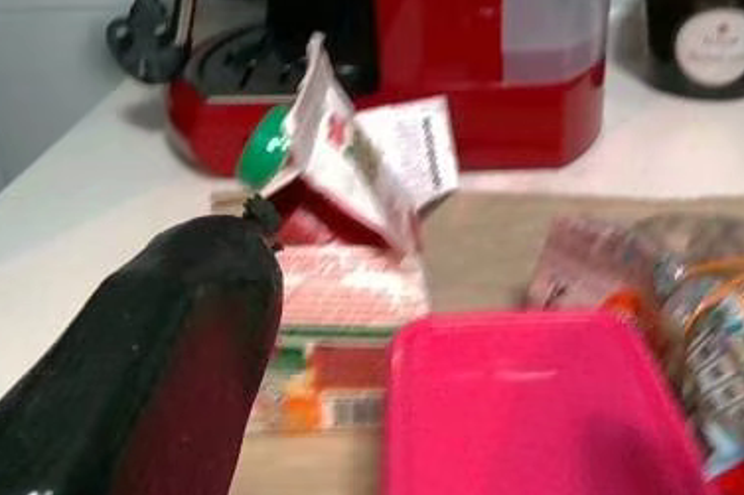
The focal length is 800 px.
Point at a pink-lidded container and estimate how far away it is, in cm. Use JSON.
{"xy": [553, 460], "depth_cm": 16.5}
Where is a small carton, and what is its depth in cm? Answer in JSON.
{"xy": [350, 154], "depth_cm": 23.9}
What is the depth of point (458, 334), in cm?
20.2
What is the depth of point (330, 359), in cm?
24.2
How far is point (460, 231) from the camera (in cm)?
38.0
